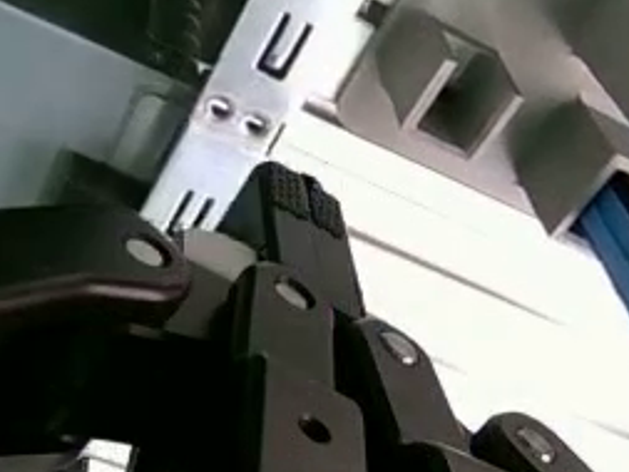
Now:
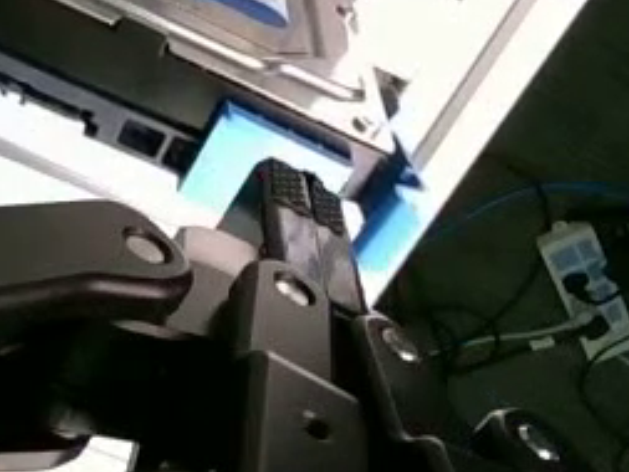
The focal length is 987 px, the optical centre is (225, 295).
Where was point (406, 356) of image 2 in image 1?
on the gripper
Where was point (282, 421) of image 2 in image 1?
on the gripper
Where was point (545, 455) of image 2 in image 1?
on the gripper
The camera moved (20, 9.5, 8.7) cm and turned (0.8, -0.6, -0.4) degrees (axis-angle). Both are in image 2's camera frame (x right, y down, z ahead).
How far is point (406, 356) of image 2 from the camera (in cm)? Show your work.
Match in image 1: it moves with the camera, so can't triangulate
Depth by eye ≈ 12.5 cm
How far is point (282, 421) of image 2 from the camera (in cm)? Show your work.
Match in image 1: it moves with the camera, so can't triangulate
Depth by eye ≈ 9.2 cm
